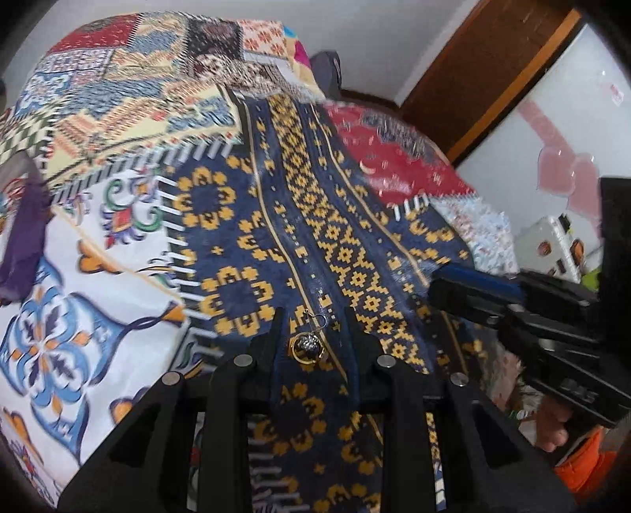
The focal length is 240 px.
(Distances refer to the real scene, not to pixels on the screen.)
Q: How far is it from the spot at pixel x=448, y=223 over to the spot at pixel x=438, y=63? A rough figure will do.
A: 1993 mm
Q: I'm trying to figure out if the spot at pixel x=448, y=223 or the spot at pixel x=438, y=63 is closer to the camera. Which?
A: the spot at pixel x=448, y=223
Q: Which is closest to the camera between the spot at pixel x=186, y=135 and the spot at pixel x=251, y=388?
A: the spot at pixel x=251, y=388
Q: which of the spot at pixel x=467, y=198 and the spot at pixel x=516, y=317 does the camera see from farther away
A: the spot at pixel x=467, y=198
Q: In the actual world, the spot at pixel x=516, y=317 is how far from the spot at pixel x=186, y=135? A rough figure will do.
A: 217 mm
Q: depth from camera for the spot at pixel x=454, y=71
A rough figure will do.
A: 1146 mm
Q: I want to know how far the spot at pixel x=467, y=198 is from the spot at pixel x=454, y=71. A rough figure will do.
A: 1763 mm
